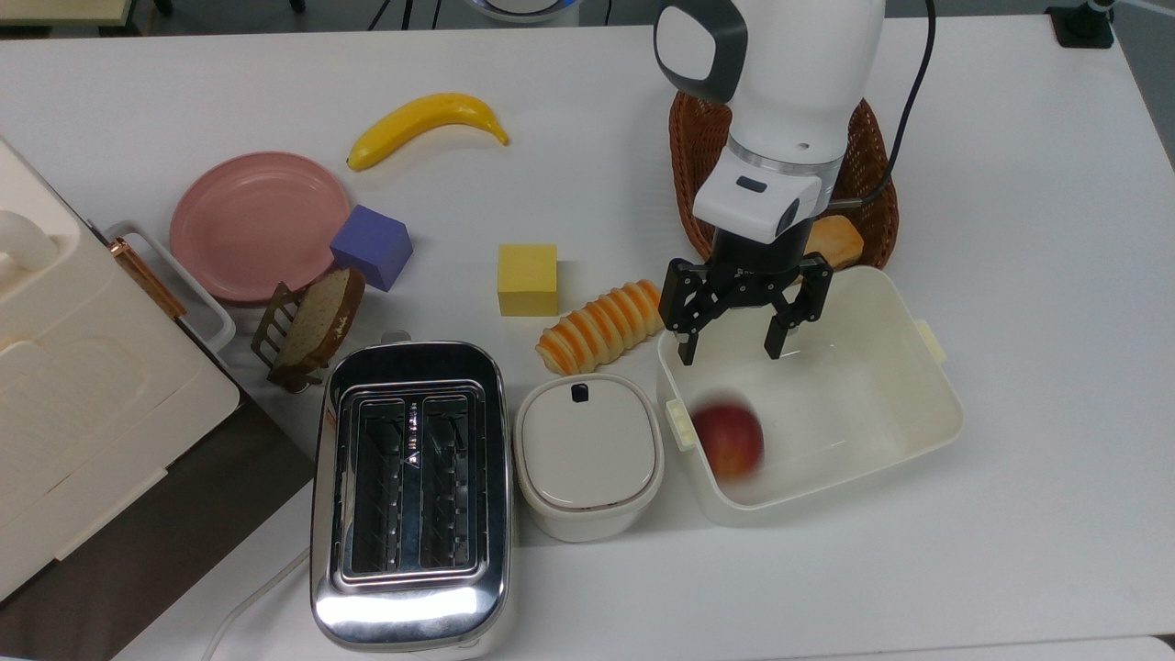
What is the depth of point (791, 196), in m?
0.582
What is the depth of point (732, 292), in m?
0.686
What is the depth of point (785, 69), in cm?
54.9
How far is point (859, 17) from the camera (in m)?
0.527
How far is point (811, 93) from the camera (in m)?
0.552
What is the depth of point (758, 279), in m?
0.692
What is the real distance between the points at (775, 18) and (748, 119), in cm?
7.5
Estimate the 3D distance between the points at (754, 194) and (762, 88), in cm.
7.2
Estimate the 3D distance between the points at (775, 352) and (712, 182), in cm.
22.1
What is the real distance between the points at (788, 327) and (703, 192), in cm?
20.0
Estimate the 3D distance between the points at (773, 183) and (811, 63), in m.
0.086
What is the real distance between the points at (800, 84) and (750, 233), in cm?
10.5
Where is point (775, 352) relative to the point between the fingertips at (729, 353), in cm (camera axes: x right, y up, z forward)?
4.2, 0.2, -0.4
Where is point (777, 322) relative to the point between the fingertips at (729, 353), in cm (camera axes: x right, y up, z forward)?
4.2, 2.9, -1.4
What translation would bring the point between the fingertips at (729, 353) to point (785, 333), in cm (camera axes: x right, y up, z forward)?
4.8, 1.9, -1.7
